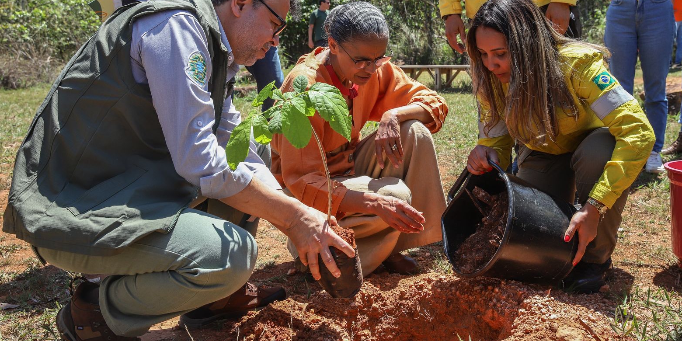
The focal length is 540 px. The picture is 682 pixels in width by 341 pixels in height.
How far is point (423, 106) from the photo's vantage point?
263cm

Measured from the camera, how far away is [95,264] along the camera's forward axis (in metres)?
1.66

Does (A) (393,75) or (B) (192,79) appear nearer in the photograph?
(B) (192,79)

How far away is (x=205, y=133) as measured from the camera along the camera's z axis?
1671 millimetres

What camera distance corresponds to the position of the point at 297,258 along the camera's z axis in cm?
250

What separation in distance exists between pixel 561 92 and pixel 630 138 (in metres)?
0.34

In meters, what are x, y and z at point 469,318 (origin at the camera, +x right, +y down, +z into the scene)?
(0.53, 0.61, 2.21)

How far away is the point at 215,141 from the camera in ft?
5.66

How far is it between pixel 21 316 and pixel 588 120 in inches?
101

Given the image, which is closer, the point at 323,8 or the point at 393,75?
the point at 393,75

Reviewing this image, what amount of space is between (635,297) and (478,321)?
627 mm

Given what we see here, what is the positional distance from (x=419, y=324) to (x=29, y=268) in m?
1.95

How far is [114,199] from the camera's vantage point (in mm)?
1641

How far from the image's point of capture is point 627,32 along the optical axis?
12.0 feet

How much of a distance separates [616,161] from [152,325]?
5.75 ft

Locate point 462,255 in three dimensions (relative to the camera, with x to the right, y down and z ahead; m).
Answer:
(0.51, 0.36, 2.25)

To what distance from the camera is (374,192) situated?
2.35 metres

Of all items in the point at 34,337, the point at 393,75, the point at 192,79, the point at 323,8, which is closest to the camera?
the point at 192,79

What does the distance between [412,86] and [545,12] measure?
1.02 meters

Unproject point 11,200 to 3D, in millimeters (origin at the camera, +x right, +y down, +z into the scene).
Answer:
(-984, 89, 1604)

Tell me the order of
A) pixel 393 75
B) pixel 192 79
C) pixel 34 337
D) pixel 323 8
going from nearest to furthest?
pixel 192 79, pixel 34 337, pixel 393 75, pixel 323 8

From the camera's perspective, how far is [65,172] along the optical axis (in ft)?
5.51

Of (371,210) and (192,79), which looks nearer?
(192,79)
